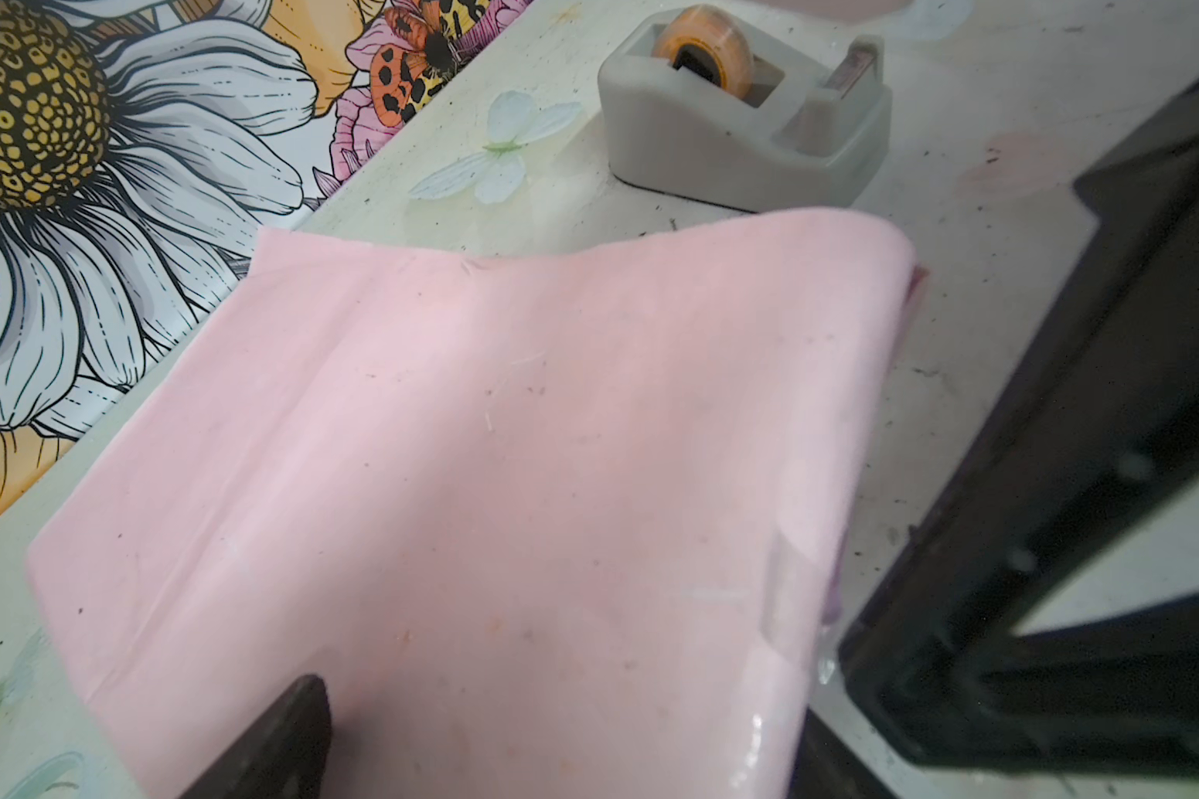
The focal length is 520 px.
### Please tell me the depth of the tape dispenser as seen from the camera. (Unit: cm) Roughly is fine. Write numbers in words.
twenty-one centimetres

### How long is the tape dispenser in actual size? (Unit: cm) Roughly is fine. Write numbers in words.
twelve centimetres

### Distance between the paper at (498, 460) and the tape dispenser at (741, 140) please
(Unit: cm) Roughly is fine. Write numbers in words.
seventeen centimetres

